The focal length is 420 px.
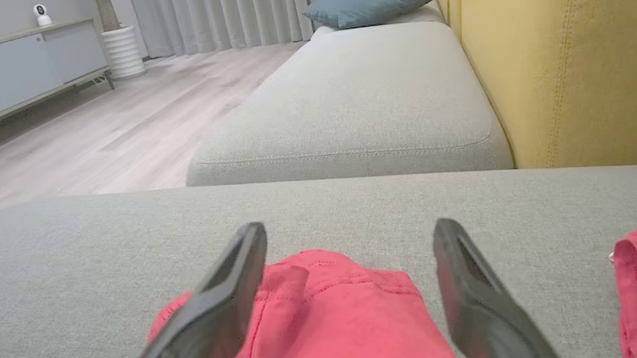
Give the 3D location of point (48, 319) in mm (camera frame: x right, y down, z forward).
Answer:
(-222, 116, 345)

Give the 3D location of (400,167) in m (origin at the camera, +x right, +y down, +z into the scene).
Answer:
(0.127, -0.017, 0.637)

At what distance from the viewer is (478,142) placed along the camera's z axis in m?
0.63

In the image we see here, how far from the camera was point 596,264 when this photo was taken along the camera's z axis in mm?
287

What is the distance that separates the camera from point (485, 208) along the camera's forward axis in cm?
37.6

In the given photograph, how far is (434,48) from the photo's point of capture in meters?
1.10

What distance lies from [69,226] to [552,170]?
0.56m

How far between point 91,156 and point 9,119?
1.40 meters

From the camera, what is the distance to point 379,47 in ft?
3.83

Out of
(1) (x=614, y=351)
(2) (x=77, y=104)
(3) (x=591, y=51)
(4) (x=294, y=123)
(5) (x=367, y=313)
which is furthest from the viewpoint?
(2) (x=77, y=104)

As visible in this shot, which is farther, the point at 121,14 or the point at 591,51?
the point at 121,14

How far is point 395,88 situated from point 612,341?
0.64 metres

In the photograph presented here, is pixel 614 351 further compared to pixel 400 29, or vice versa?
pixel 400 29

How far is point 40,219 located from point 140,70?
3233mm

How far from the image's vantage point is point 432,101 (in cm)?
73.7

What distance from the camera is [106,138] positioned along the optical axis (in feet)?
6.85

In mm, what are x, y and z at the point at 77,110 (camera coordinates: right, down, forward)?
(-1538, -437, 2753)

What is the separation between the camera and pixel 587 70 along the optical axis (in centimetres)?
48.4

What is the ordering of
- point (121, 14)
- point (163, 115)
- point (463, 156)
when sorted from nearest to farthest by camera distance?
point (463, 156) < point (163, 115) < point (121, 14)

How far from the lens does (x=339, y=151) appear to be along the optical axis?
66.4cm

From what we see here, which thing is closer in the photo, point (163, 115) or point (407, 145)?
point (407, 145)

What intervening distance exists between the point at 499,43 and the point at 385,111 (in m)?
0.26

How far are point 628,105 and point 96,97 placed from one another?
10.500 ft
